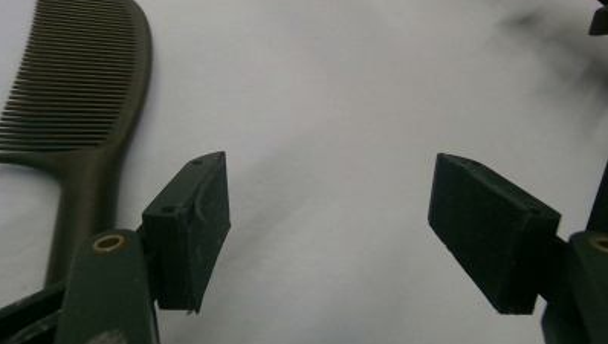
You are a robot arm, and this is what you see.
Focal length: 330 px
Q: Now find how far the spot at 315,83 is from the spot at 110,311. (Unit: cm) Return JSON.
A: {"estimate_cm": 17.3}
Q: How much is the distance from the spot at 463,83 to the spot at 124,19? (Unit: cm) Return JSON.
A: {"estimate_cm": 23.5}
Q: Judging from the image, how far is the spot at 277,133 from the spot at 599,126? (Unit: cm) Return JSON.
A: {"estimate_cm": 31.1}
